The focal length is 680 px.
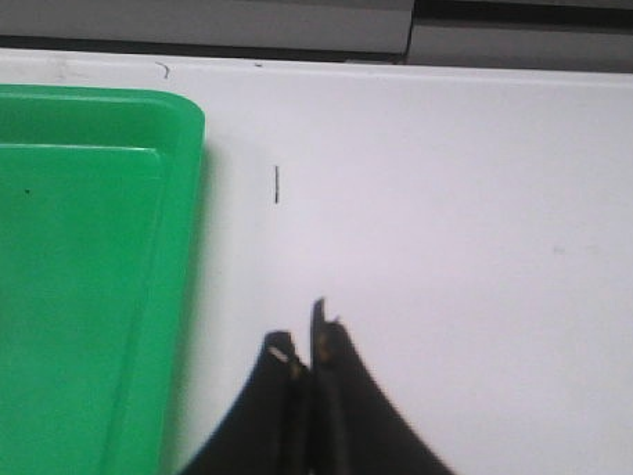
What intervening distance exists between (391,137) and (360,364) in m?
0.355

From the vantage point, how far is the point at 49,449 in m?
0.251

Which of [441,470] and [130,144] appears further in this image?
[130,144]

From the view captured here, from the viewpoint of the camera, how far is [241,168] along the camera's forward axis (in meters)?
0.401

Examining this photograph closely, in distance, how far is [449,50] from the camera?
1.743 ft

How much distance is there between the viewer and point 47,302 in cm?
30.3

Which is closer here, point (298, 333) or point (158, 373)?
point (158, 373)

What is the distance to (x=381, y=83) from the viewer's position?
0.497 m

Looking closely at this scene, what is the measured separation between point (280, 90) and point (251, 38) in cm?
6.6

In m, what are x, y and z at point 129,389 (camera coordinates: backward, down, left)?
(-0.242, 0.053, 0.066)

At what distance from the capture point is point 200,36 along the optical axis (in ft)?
1.681

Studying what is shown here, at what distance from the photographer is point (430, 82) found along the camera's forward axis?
505 mm

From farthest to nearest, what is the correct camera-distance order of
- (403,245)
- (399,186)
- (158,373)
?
(399,186)
(403,245)
(158,373)

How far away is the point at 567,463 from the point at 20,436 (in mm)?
204

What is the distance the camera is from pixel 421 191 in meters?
0.396

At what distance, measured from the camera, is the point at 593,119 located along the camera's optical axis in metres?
0.477

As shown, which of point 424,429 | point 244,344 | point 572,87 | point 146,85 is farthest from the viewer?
point 572,87

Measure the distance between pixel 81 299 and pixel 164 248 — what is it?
45 millimetres

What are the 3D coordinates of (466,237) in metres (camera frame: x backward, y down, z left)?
(-0.367, 0.000, -0.079)

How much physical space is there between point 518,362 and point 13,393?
20.8cm

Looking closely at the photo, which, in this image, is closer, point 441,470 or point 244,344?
point 441,470

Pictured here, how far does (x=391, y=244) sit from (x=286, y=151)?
0.102m

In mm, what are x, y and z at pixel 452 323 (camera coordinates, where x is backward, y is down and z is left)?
(-318, 39, -62)
